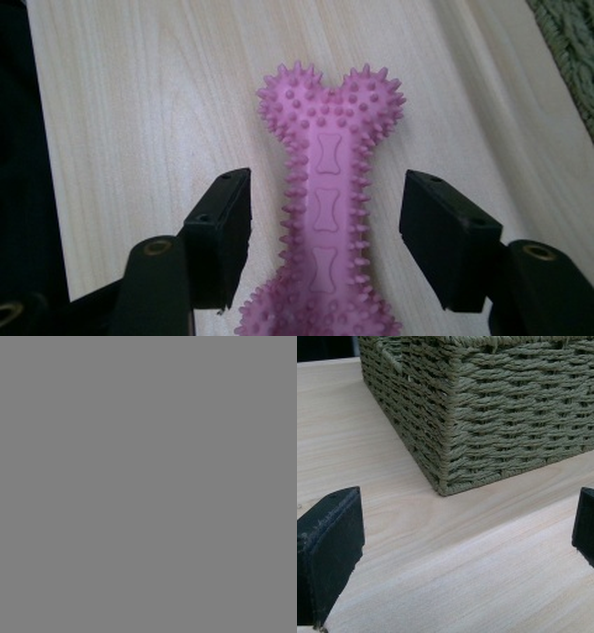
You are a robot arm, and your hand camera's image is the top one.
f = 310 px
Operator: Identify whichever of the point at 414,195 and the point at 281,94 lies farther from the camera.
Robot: the point at 281,94
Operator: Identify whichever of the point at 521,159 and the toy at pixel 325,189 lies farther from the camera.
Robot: the point at 521,159
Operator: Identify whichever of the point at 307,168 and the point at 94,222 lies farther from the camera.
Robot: the point at 94,222
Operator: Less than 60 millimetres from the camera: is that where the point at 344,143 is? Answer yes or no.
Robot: no
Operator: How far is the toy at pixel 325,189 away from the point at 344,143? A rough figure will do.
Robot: 19 millimetres
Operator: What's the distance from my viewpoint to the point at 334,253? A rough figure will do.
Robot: 106 millimetres
